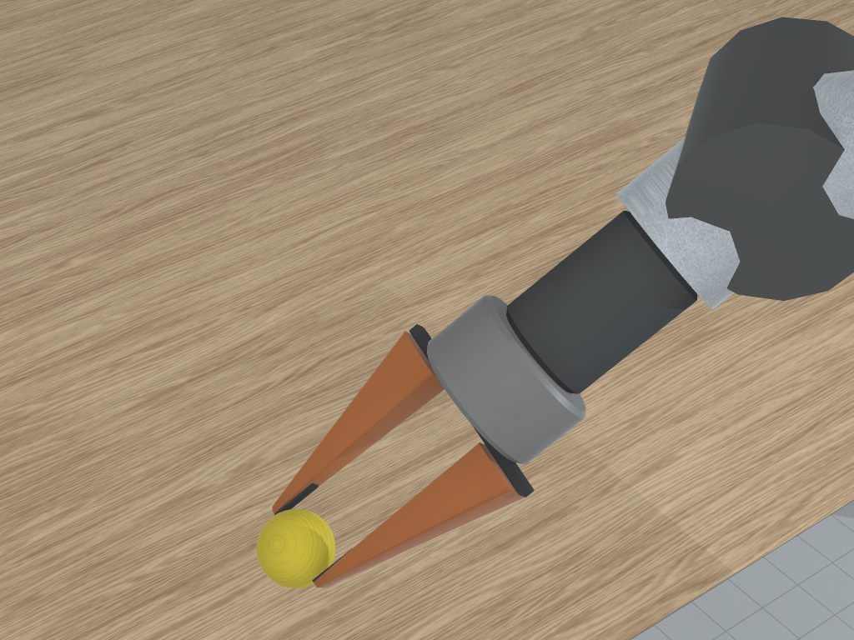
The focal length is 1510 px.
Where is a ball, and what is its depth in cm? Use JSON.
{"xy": [295, 547], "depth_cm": 74.1}
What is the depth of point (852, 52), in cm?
69.9
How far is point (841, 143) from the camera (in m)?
0.637
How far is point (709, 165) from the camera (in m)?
0.659
